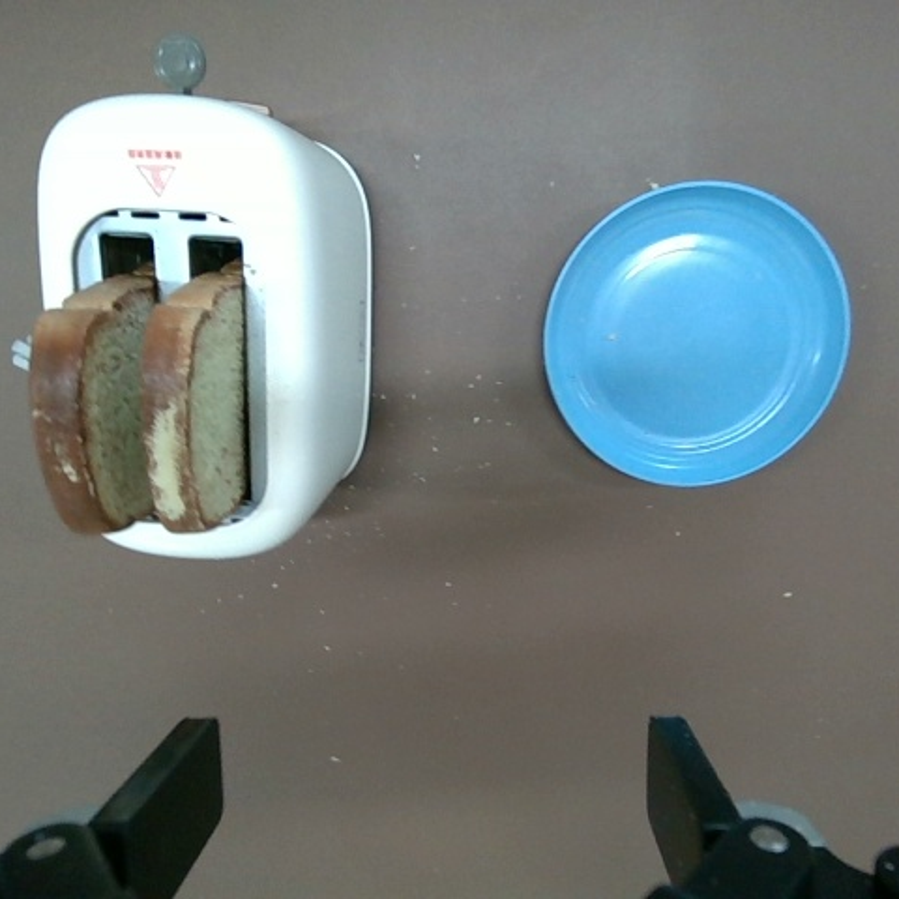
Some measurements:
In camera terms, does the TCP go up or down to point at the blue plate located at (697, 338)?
up
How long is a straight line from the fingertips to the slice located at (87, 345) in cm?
21.3 centimeters
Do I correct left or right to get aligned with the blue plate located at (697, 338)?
right
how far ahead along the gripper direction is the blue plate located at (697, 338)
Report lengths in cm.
33.7 centimeters
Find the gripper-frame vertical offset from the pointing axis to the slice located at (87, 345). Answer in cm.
up by 9.5 centimeters
